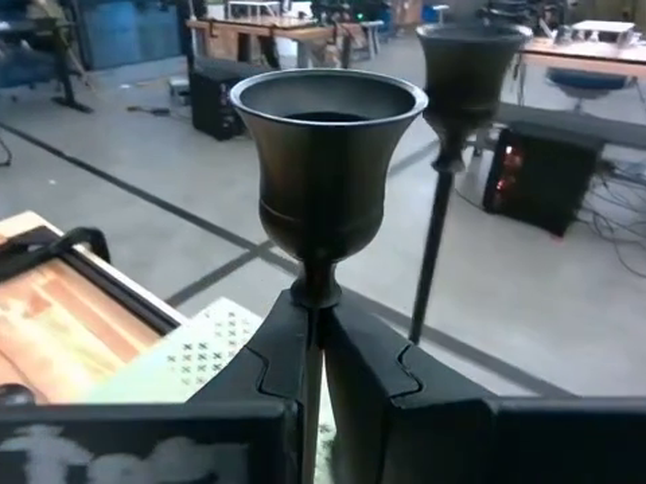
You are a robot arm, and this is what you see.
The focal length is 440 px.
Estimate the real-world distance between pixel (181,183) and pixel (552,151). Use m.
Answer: 2.104 m
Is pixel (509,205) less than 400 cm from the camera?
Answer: Yep
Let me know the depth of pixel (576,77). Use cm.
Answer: 264.0 cm
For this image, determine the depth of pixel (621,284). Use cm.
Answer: 204.4 cm
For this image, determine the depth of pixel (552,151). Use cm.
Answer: 224.5 cm
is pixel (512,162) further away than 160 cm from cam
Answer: Yep
